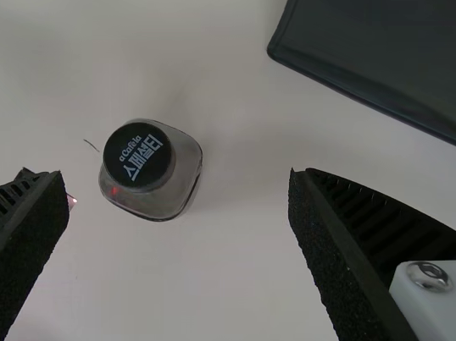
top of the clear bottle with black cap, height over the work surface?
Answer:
6.4 inches
